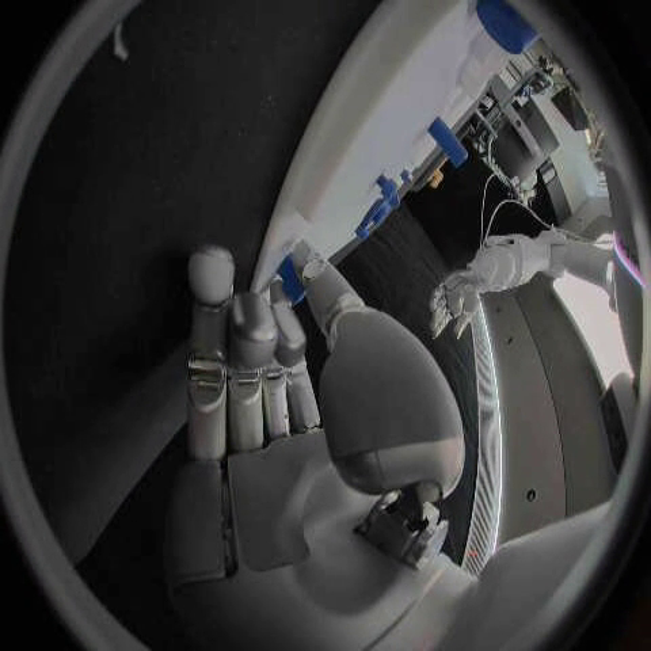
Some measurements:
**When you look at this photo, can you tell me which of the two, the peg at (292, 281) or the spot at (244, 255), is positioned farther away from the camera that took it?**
the peg at (292, 281)

